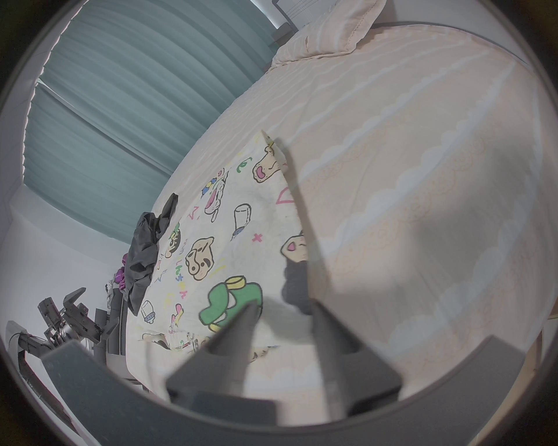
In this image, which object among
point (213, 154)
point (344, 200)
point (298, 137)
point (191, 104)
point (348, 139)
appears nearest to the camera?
point (344, 200)

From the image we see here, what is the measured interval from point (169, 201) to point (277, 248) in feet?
1.73

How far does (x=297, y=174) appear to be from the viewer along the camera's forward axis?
156 mm

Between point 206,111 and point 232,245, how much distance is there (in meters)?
1.56

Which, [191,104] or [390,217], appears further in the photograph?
[191,104]

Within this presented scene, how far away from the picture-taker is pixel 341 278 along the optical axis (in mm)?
91

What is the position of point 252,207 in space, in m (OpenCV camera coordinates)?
(-0.024, -0.015, 0.138)

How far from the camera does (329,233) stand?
109 millimetres

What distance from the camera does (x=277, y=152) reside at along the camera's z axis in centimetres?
16.1

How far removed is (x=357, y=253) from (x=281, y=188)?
8.3cm

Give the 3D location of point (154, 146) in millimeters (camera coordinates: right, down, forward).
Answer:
(-1238, -766, 1129)

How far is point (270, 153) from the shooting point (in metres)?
0.15

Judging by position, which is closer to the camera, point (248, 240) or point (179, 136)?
point (248, 240)

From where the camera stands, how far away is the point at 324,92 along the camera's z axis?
197mm

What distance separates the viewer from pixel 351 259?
0.09m

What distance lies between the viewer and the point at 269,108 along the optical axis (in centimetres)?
30.6

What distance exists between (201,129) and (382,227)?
165.6 centimetres

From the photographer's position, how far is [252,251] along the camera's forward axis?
11.4 cm

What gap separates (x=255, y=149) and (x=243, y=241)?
107 mm

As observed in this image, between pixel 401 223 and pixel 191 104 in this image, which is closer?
pixel 401 223

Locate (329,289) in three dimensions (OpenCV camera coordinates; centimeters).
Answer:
(3.4, 4.4, 9.1)

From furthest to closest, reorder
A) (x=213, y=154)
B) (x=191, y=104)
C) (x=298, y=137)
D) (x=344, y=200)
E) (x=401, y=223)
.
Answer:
(x=191, y=104)
(x=213, y=154)
(x=298, y=137)
(x=344, y=200)
(x=401, y=223)

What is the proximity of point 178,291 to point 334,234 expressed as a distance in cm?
17.7
